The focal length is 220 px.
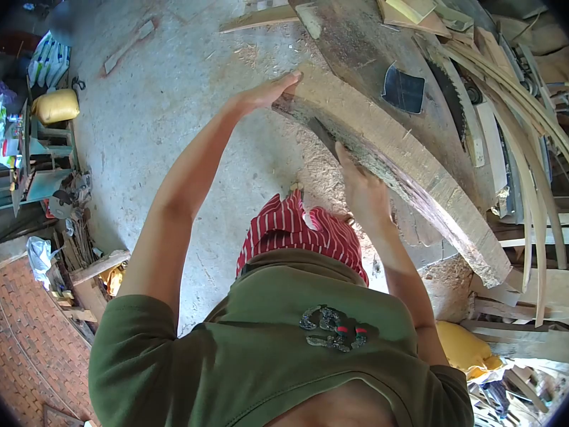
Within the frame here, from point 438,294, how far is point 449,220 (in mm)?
1392

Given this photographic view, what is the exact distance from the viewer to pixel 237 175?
1.296 m

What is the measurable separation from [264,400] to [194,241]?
1.442 metres

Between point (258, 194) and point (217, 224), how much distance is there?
0.324 m

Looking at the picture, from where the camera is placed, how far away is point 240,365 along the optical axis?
0.428 ft

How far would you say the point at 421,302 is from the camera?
0.987ft

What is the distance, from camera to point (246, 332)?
0.527ft

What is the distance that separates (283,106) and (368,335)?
1.267 feet

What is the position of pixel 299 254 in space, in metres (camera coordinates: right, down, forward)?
(0.025, 0.072, 0.376)

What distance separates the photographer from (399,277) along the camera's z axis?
32.1 centimetres

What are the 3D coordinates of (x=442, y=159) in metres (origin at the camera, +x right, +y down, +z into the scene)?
(0.366, -0.125, 0.398)

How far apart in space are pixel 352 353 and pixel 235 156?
4.112 feet

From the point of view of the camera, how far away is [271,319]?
177 mm

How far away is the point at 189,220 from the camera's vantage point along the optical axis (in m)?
0.283

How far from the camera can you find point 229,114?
12.25 inches

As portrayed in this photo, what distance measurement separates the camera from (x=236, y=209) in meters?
1.316

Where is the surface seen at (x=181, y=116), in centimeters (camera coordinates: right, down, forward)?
(-68.6, -64.8, 124.1)

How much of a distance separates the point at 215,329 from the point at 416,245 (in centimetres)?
48.1
